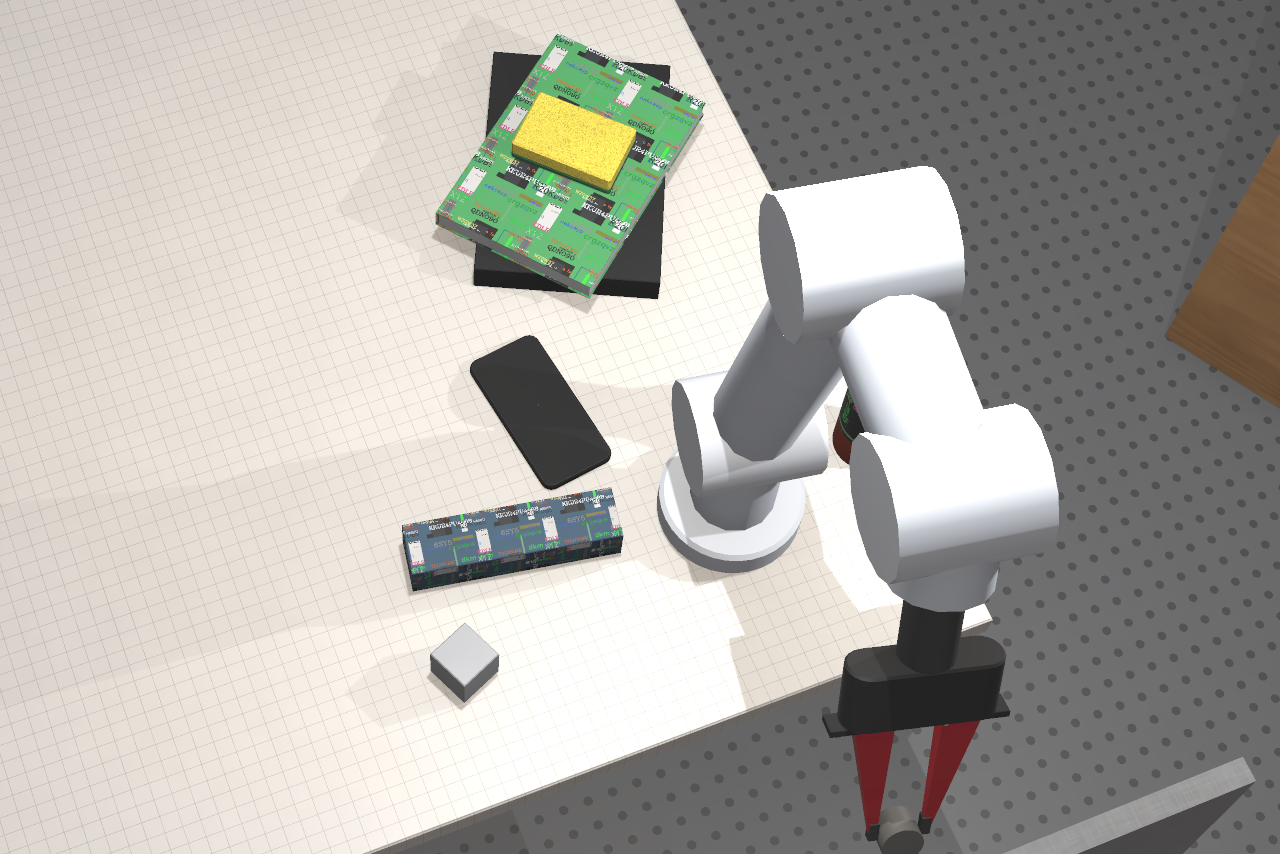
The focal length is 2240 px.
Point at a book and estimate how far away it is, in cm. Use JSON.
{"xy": [556, 206], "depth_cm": 212.1}
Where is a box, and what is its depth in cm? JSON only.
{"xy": [512, 539], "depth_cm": 197.6}
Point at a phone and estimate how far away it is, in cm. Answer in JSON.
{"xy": [540, 412], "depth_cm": 207.0}
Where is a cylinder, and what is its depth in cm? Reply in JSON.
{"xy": [899, 832], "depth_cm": 164.8}
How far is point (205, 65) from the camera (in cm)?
222.9
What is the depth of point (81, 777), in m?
1.89
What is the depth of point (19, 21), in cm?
223.7
